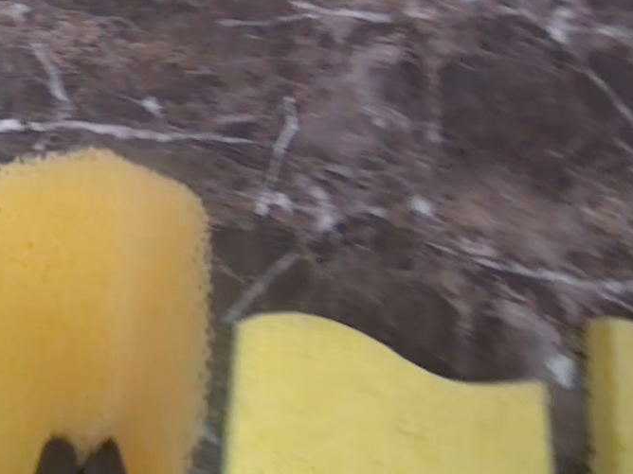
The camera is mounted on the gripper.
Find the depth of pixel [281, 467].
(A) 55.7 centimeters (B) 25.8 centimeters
B
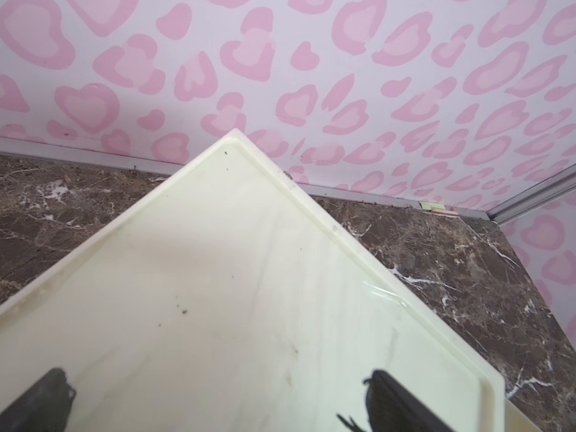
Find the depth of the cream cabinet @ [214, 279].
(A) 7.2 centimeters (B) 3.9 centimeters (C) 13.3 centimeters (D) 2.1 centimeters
C
